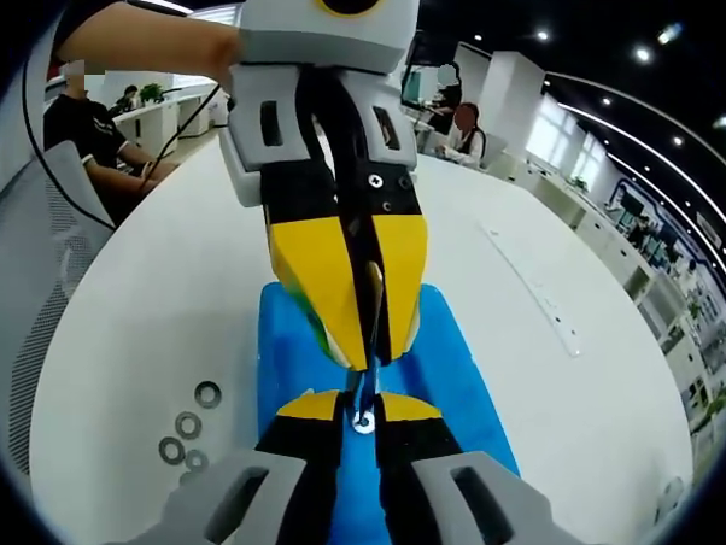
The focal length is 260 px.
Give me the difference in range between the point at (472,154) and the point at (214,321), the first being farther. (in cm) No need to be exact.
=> 171
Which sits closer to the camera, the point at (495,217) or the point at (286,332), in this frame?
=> point at (286,332)
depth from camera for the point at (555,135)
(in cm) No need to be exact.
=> 353
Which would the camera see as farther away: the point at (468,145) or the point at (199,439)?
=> point at (468,145)
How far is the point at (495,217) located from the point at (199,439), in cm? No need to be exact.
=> 59
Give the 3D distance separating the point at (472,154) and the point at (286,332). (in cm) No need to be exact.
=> 225
